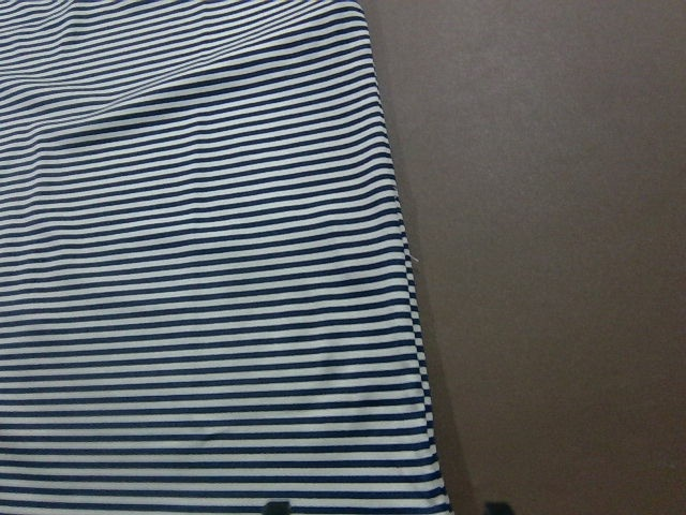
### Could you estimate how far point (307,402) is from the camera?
Approx. 0.233 m

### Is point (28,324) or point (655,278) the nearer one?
Point (655,278)

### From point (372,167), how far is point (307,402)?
Approx. 0.122 m

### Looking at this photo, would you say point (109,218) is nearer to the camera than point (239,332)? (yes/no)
No

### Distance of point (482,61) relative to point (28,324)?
Approx. 0.293 m

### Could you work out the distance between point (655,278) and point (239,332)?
Approx. 0.194 m

